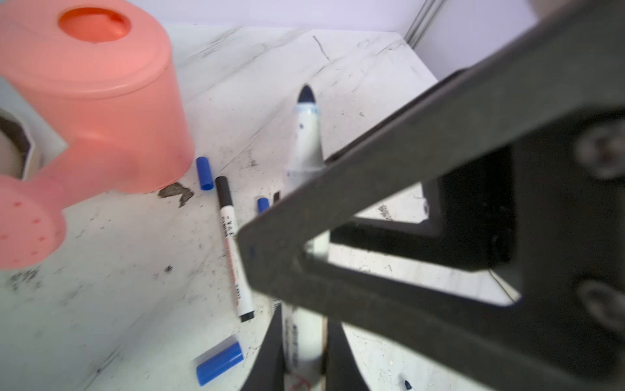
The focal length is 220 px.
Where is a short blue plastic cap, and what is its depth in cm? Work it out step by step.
Position in the image: (205, 174)
Edges: (201, 157), (208, 189)
Span in pixels = √((208 − 201)² + (189 − 157)²) = 33 px
True span ≈ 3.7 cm
Distance = focal length × true span / span in pixels = 220 × 3.7 / 33 = 24.7 cm
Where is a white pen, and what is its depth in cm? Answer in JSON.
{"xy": [304, 325], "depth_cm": 5.9}
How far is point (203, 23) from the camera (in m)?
0.36
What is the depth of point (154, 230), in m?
0.21
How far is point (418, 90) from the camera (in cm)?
47.1
